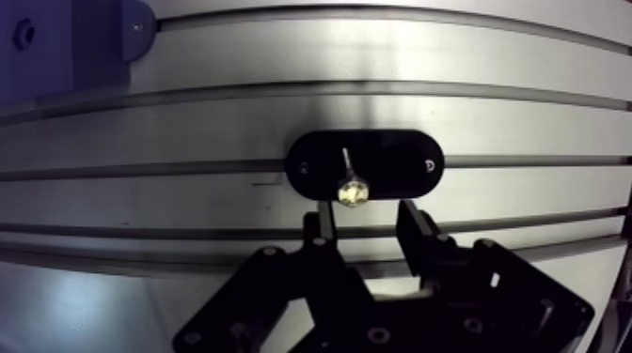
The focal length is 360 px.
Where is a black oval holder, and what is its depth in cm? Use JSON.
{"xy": [395, 164], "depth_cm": 22.3}
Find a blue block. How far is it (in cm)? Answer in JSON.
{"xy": [65, 48], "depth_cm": 14.9}
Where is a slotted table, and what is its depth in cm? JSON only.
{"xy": [376, 57], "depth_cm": 21.6}
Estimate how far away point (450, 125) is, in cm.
22.8
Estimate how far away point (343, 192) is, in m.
0.188
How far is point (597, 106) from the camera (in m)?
0.221
